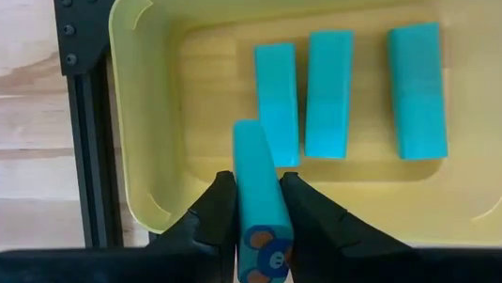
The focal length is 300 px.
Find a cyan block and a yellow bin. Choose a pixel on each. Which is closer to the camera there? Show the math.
Cyan block: at (413, 39), depth ≈ 16.7 cm
Yellow bin: at (190, 22), depth ≈ 19.8 cm
Comparison: 16.7 < 19.8
Closer to the camera: cyan block
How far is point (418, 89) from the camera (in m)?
0.169
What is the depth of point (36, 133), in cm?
25.3
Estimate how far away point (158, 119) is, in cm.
19.3
